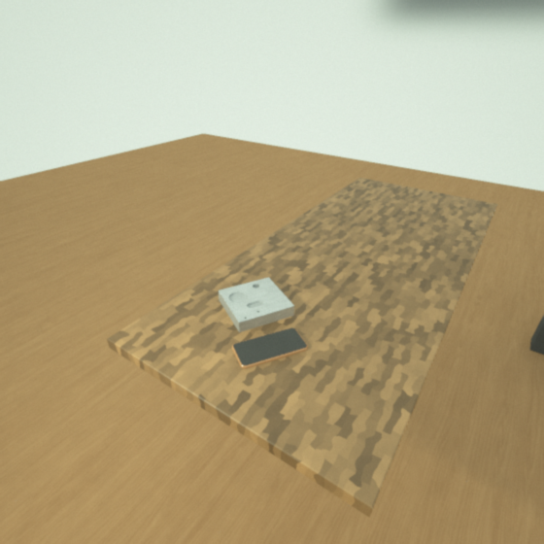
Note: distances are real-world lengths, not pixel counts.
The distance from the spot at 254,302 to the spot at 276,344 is 5 inches.
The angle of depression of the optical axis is 32°.
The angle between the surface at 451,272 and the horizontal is 0°.
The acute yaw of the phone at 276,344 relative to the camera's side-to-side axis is 23°.
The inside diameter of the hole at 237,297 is 2 inches.
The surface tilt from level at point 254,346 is 0°.
